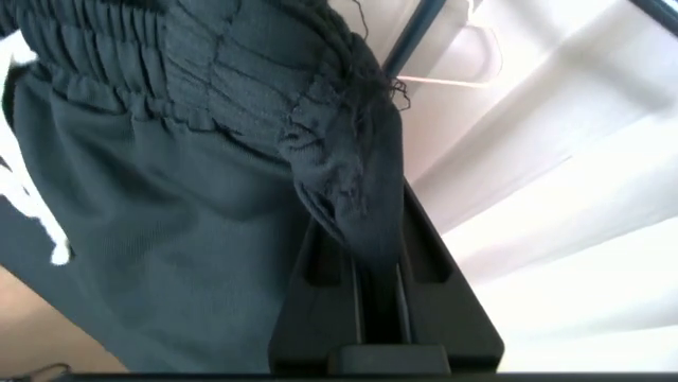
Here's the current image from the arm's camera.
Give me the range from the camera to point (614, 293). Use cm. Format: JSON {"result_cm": 59.2}
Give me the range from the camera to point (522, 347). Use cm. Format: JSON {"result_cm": 83.7}
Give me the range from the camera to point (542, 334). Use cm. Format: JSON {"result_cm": 76.5}
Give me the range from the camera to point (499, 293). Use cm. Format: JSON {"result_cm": 75.7}
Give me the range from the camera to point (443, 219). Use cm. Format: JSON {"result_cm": 70.9}
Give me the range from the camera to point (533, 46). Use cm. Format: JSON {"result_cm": 46.3}
